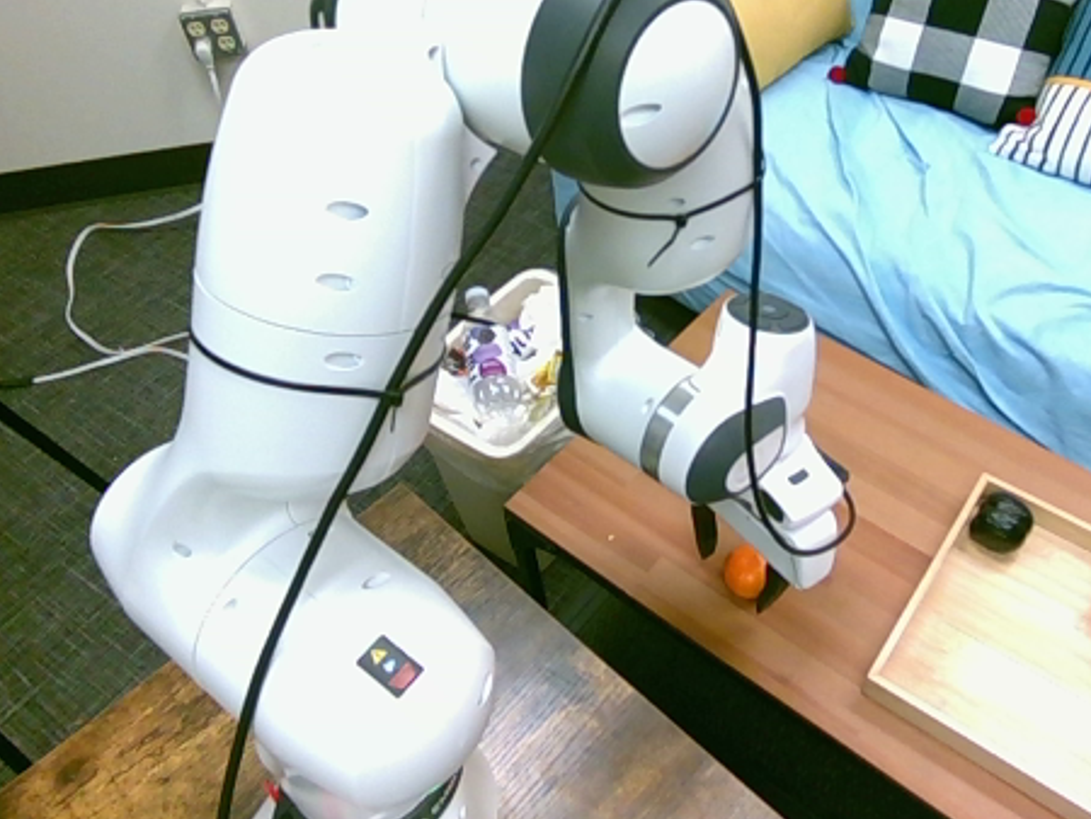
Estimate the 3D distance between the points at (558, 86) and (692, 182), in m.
0.16
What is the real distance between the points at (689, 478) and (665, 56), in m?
0.41
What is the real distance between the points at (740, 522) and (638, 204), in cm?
44.4
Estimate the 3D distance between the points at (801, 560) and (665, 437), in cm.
19.8
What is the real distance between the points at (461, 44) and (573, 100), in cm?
7.0
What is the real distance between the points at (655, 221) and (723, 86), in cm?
14.7
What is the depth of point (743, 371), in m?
0.74
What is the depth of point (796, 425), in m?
0.83
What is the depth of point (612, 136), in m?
0.40
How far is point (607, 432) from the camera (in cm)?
77.1
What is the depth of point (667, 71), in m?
0.39
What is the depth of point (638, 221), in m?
0.56
